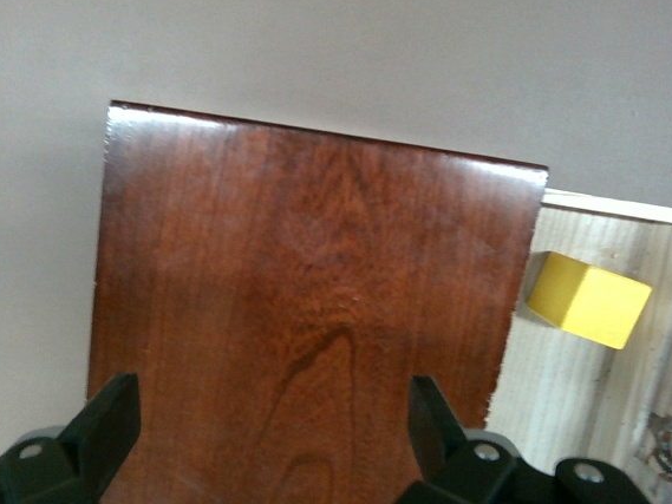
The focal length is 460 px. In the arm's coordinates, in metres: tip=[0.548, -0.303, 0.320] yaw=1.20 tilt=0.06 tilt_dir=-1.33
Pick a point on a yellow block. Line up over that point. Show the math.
Yellow block: at (597, 303)
Where the gripper would land: (295, 304)
Error right in the image ≈ 0.205 m
Error up in the image ≈ -0.014 m
Image right, in the arm's axes = (cos(yaw), sin(yaw)) = (cos(1.20), sin(1.20)) = (0.362, 0.932)
Image up, in the arm's axes = (-sin(yaw), cos(yaw)) = (-0.932, 0.362)
Move = error right · image right + error up · image up = 0.205 · (0.362, 0.932) + (-0.014) · (-0.932, 0.362) = (0.087, 0.186) m
Target = tip + move = (0.548, -0.303) + (0.087, 0.186) = (0.635, -0.117) m
Distance to move = √(0.087² + 0.186²) = 0.205 m
Lined up to begin with (within 0.02 m)? 0.205 ≥ 0.02, so no
